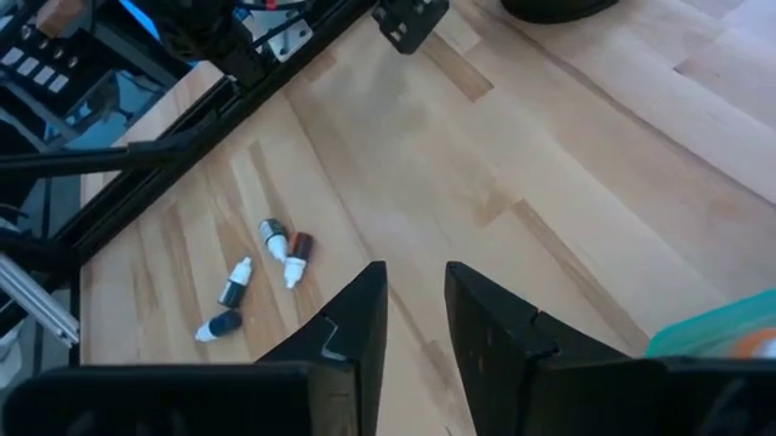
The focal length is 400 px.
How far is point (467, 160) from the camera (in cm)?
31.8
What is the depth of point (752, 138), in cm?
23.3
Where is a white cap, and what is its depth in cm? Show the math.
Position in the image: (295, 264)
Endpoints: (287, 286), (297, 258)
Size in pixels = √((297 − 287)² + (286 − 258)²) = 30 px
Real size ≈ 2.6 cm
Depth = focal length × real size / size in pixels = 400 × 2.6 / 30 = 34.7 cm
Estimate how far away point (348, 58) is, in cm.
43.5
